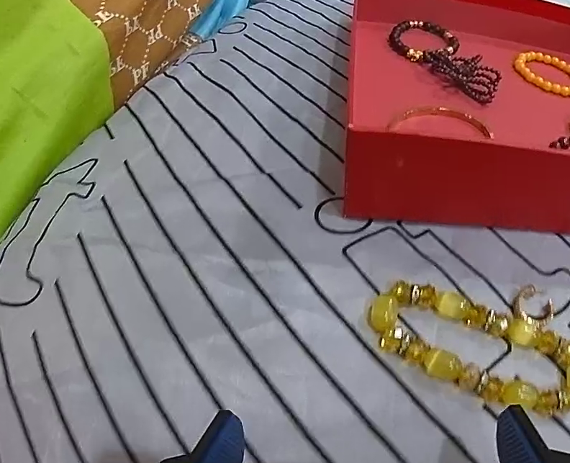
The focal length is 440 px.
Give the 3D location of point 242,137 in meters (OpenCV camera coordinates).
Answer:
(-0.024, -0.051, 0.239)

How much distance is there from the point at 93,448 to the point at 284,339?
83mm

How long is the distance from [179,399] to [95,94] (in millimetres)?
203

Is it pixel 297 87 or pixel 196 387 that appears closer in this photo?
pixel 196 387

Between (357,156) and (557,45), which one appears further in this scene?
(557,45)

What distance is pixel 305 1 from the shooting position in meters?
0.385

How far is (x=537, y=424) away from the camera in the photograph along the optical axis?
0.128 metres

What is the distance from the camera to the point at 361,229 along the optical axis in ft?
0.625

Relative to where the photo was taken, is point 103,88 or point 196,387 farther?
point 103,88

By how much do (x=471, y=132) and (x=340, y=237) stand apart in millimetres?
114

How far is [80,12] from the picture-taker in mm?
243

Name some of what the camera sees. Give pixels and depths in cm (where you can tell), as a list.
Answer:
- red tray (548, 202): 16.8 cm
- dark bead bracelet (443, 58)
- thin gold bangle (440, 119)
- yellow bead bracelet (479, 350)
- orange bead bracelet (551, 74)

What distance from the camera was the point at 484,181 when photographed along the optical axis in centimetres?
16.6

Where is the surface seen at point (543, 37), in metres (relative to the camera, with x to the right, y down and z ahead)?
(0.215, -0.182, 0.318)

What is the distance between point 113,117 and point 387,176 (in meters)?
0.189

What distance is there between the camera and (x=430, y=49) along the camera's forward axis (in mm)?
290

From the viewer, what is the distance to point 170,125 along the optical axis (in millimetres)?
251

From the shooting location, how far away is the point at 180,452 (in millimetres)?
134
